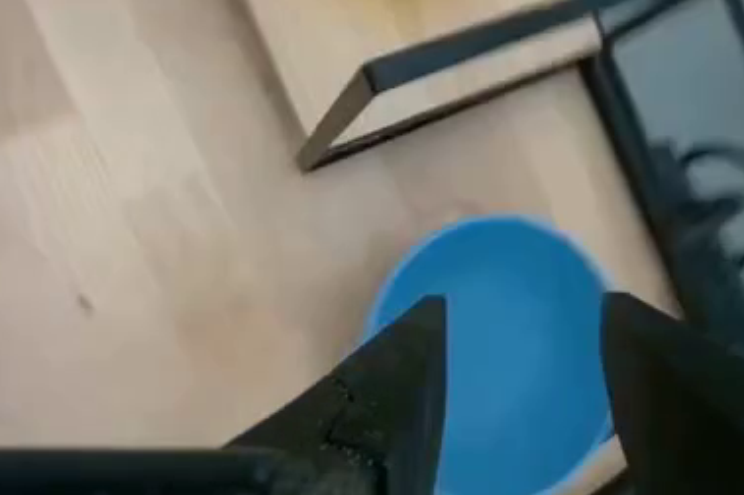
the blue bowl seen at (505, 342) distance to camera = 37.6 centimeters
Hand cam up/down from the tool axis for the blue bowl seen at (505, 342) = down
